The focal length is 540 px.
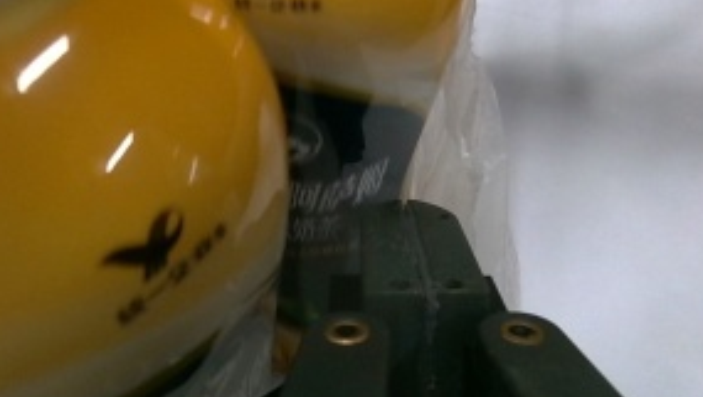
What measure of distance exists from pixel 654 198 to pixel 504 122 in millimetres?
71

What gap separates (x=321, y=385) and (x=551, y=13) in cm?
30.7

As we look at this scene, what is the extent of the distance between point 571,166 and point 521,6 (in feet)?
0.430

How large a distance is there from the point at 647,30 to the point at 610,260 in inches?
6.89

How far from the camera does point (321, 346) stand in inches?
2.64

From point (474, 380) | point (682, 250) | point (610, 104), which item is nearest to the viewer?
point (474, 380)

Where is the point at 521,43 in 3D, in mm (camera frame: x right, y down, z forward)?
(92, -84, 291)

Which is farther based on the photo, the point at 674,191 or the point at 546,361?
the point at 674,191

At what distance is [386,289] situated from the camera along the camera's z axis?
0.081m

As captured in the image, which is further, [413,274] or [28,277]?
[413,274]

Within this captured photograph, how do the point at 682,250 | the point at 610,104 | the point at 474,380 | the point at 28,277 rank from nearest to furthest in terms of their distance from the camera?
the point at 28,277 → the point at 474,380 → the point at 682,250 → the point at 610,104

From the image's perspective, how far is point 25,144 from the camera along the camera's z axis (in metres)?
0.046

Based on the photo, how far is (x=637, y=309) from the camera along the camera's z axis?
0.612 ft

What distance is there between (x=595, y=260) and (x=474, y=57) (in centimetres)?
12.7

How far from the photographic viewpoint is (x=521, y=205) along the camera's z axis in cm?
21.5

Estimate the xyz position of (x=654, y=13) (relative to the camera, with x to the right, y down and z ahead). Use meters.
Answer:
(0.181, -0.110, 0.320)

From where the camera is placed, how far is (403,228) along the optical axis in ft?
0.327

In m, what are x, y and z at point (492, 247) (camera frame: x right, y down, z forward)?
(0.052, 0.019, 0.200)

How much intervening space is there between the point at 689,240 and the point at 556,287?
0.064 m

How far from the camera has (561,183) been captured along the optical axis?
0.224 metres

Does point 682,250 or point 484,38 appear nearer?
point 682,250

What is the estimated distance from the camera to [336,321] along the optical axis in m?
0.072

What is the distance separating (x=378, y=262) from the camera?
88mm
